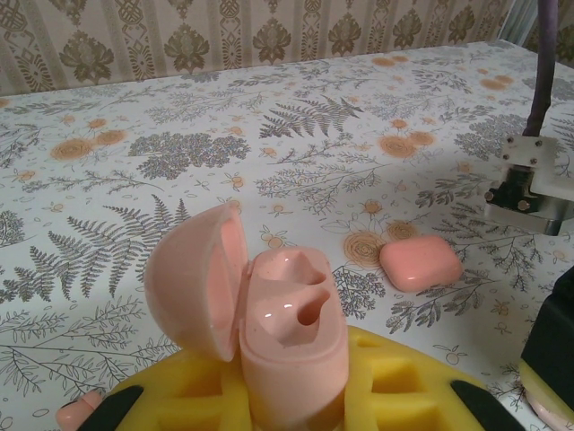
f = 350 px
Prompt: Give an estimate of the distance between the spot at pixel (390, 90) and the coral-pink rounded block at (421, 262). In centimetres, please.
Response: Just about 35.0 cm.

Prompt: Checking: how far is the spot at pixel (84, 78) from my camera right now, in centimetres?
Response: Close to 51.3 cm.

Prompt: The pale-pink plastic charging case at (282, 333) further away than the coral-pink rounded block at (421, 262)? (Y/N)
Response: N.

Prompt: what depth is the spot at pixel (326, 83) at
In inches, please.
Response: The depth is 21.0 in.

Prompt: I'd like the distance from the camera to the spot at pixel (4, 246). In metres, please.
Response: It's about 0.280 m away.

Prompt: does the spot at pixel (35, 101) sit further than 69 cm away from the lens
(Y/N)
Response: N.

